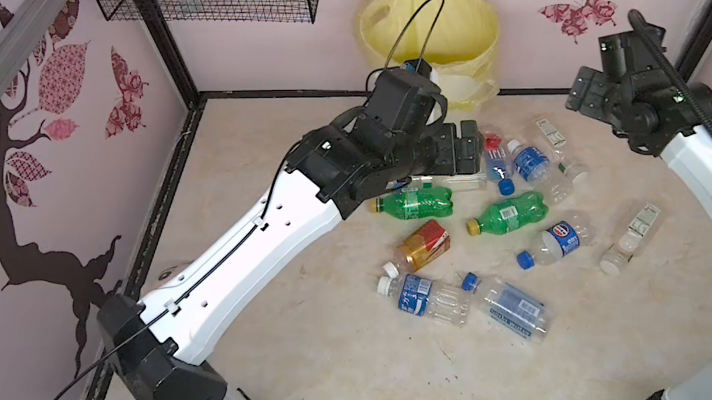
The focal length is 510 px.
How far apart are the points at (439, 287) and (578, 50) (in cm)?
65.8
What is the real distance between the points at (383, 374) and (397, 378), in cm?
2.5
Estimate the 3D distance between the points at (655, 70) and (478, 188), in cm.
51.0
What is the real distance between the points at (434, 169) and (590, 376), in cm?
48.2
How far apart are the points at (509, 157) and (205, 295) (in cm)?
74.4
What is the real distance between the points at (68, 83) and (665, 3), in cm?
118.3
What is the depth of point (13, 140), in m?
0.721
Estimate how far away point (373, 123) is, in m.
0.522
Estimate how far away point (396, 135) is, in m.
0.529
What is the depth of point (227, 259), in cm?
43.7
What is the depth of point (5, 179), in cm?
70.3
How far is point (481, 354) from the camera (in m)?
0.852
